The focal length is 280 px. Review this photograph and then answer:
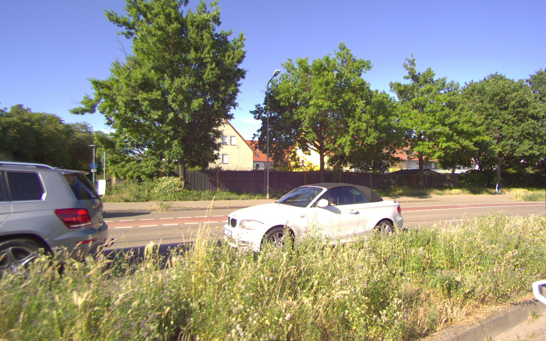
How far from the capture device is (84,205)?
4.05m

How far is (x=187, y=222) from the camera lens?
32.0 ft

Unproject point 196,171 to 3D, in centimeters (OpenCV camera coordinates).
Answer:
(-580, -10, 2080)

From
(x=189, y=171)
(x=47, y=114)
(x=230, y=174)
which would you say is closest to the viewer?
(x=189, y=171)

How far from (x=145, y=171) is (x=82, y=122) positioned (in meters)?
38.5

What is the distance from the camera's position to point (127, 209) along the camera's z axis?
13675 millimetres

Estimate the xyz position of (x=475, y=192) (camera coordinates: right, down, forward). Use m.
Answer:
(20.54, 1.95, 28.69)

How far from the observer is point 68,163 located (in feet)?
135

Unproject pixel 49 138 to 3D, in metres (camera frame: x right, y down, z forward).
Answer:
(-29.37, -4.26, 36.40)

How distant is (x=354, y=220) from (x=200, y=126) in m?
14.0

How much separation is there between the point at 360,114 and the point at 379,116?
7.11 feet

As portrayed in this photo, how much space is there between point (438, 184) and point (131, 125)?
31931 millimetres

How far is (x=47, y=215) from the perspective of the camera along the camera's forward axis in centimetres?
372

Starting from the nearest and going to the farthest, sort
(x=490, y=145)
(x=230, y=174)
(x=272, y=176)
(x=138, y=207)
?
(x=138, y=207) < (x=230, y=174) < (x=272, y=176) < (x=490, y=145)

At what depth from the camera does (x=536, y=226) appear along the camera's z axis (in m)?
5.85

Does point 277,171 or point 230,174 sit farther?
point 277,171

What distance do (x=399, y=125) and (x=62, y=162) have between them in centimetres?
4150

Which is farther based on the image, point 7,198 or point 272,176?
point 272,176

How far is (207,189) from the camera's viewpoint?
62.7ft

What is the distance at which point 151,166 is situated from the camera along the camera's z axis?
19437 millimetres

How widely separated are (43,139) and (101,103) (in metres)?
29.8

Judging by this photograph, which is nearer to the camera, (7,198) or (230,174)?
(7,198)

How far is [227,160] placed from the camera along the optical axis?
42680 millimetres
